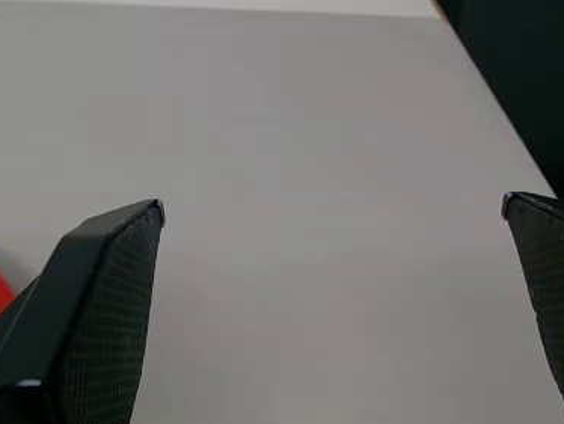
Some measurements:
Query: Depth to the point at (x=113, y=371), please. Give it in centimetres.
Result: 7.8cm
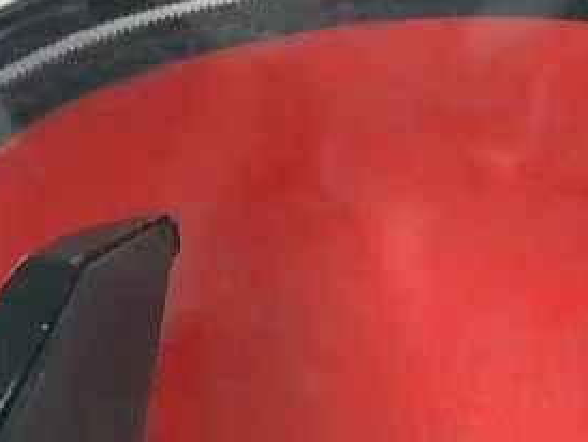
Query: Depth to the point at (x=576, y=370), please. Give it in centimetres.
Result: 9.7cm
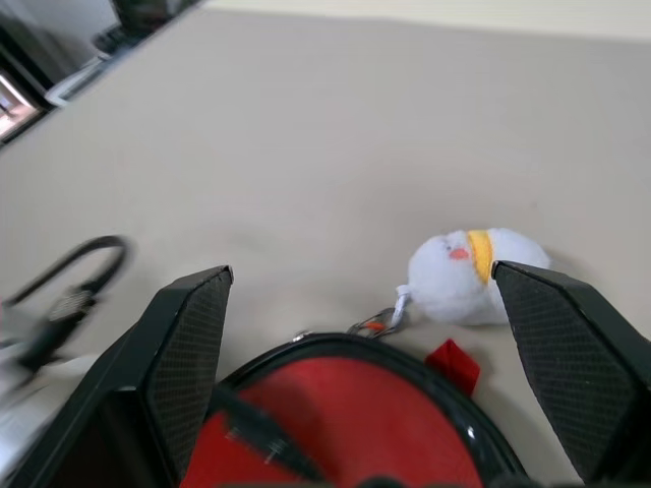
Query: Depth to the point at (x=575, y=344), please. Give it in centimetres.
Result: 7.1cm
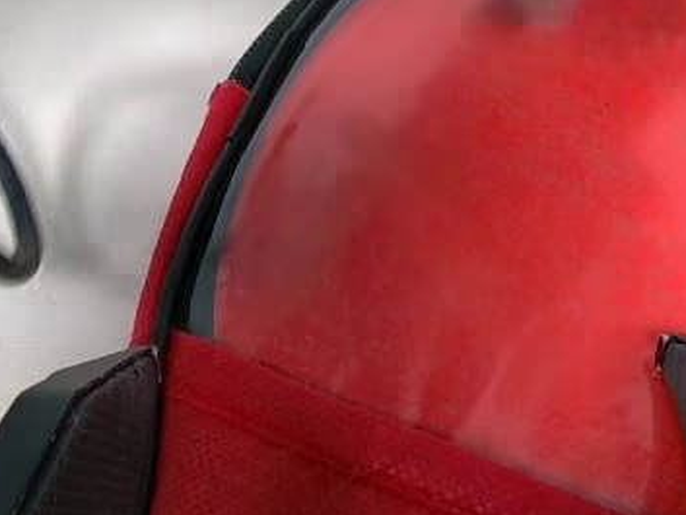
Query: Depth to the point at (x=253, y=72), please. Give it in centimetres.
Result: 12.7cm
